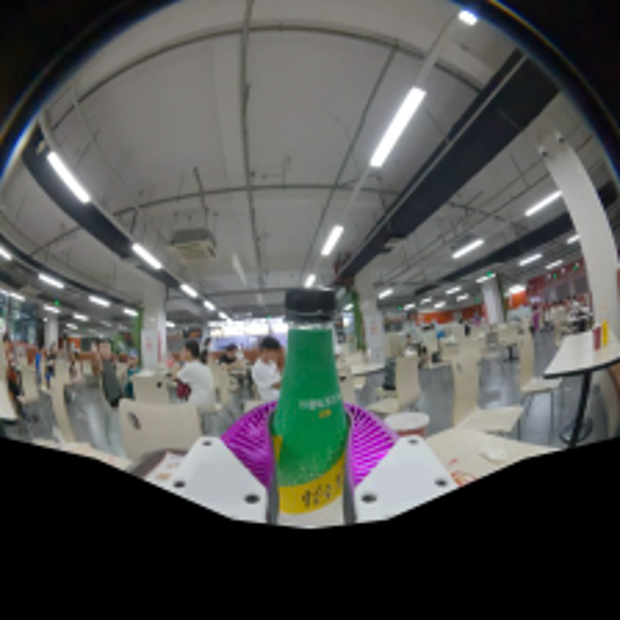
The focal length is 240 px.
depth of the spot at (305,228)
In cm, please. 471.0
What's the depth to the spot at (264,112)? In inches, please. 80.7
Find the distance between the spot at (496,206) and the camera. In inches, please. 141.2
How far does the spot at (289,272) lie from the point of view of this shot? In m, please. 6.864
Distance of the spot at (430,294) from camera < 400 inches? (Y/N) Y
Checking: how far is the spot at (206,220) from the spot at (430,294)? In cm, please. 668.6
